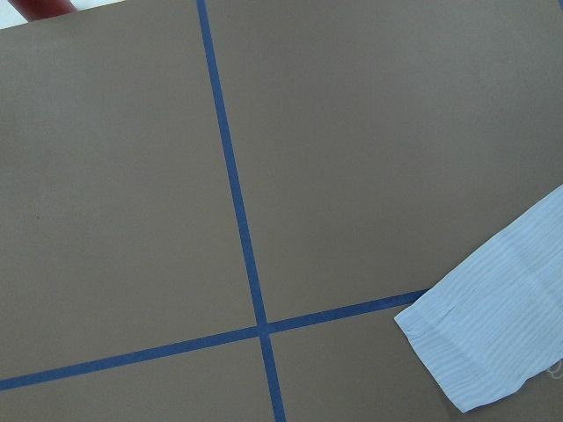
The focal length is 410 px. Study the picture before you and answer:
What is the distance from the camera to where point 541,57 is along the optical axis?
0.440 meters

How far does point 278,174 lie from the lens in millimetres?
427

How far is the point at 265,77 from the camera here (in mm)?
451

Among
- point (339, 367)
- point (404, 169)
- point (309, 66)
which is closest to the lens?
point (339, 367)

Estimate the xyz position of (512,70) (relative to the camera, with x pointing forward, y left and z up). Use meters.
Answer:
(0.439, -0.248, 0.154)

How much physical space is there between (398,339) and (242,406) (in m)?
0.159

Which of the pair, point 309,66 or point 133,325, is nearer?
point 133,325

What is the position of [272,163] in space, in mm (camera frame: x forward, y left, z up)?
(430, 10, 52)

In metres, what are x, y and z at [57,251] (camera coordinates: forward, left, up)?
(0.421, 0.231, -0.039)

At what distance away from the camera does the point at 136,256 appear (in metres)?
0.416

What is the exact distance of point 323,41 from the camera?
0.457m

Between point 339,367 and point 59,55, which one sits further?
point 59,55

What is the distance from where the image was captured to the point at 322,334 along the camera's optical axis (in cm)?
39.1

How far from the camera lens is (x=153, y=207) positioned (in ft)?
1.398

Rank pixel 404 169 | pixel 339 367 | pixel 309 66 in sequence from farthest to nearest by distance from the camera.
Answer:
pixel 309 66
pixel 404 169
pixel 339 367

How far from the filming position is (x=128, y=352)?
396mm

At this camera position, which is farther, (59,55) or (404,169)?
(59,55)

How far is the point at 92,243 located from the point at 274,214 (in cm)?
19.0

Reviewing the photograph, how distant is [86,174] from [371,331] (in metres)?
0.335

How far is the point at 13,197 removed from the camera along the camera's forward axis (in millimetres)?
436

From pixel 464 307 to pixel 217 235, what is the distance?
0.817ft

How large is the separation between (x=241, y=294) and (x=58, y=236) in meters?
0.201

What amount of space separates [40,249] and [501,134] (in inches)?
19.40
